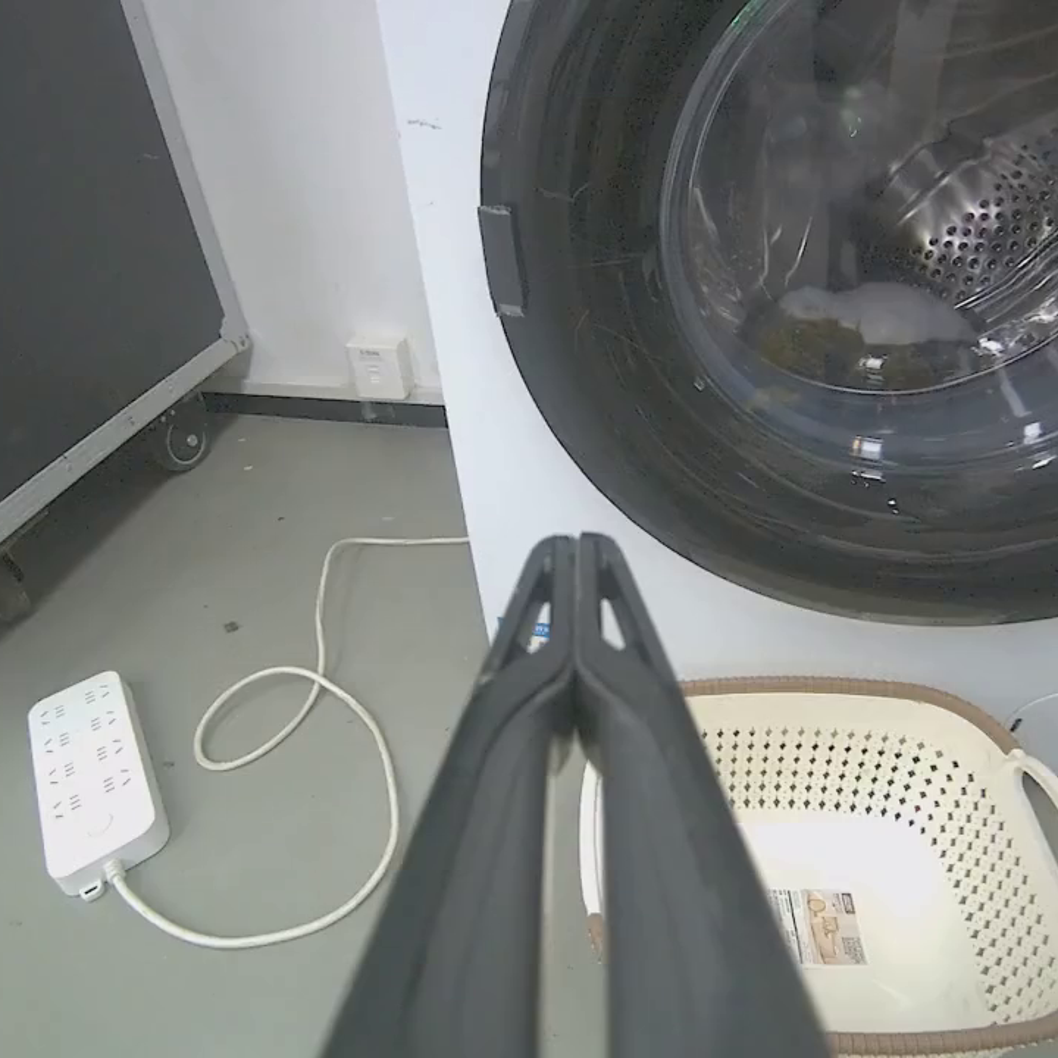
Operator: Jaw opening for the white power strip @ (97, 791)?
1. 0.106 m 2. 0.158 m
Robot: 1. 0.106 m
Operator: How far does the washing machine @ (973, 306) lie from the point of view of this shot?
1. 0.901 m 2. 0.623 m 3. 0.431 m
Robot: 3. 0.431 m
